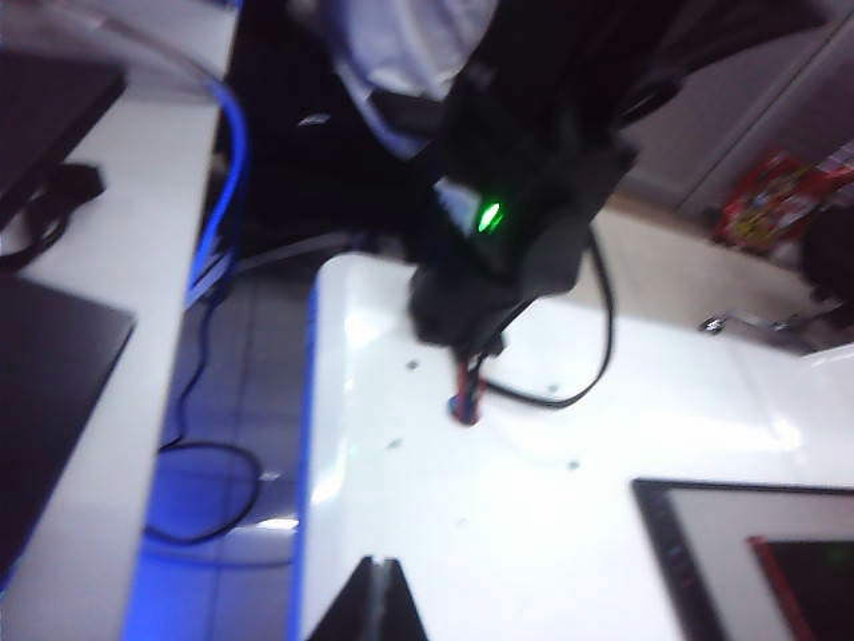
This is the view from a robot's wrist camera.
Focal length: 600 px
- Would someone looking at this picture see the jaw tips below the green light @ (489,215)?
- Yes.
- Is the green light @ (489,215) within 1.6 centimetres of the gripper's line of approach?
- no
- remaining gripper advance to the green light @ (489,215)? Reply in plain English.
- 18.9 centimetres or so.
